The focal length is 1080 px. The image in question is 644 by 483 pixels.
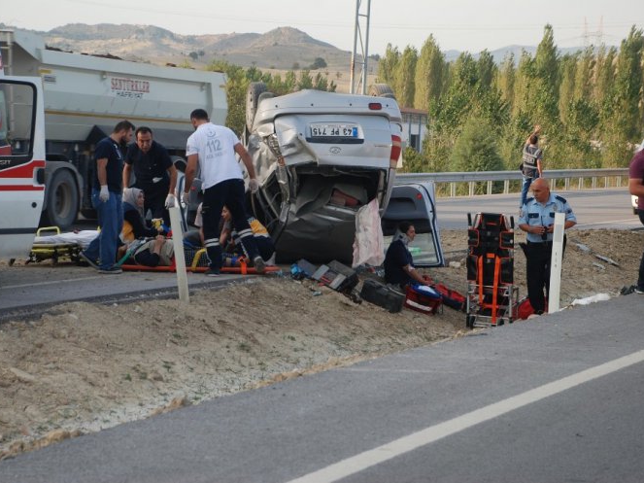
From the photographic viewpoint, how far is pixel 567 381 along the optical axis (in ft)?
23.7

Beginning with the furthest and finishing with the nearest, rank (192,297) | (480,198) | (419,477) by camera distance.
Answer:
(480,198)
(192,297)
(419,477)

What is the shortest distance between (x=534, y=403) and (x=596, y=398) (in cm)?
47

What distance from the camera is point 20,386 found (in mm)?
7291

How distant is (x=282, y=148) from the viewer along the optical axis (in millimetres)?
13036

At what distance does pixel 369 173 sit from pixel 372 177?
0.30 ft

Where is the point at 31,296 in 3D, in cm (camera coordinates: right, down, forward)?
(-286, 55, 1065)

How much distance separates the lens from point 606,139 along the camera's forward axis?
56194 mm

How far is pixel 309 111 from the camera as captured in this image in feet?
43.3

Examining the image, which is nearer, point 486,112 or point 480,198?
point 480,198

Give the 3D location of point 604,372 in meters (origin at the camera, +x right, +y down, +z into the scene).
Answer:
(1.97, 0.92, 7.56)

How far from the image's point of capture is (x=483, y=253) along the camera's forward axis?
12568 mm

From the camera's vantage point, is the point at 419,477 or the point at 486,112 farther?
the point at 486,112

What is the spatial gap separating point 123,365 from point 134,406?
83cm

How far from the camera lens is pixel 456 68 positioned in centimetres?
7581

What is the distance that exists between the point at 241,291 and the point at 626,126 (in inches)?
1890

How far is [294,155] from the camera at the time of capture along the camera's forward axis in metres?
13.0

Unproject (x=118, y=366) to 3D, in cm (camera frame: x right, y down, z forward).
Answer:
(-155, 95, 822)

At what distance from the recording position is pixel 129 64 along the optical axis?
22115 mm

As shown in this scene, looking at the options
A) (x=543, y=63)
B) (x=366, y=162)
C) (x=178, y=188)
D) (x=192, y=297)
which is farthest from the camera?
(x=543, y=63)

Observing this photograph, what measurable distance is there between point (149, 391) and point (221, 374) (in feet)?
3.46

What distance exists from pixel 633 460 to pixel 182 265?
5.76 meters

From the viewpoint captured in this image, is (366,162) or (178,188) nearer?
(366,162)
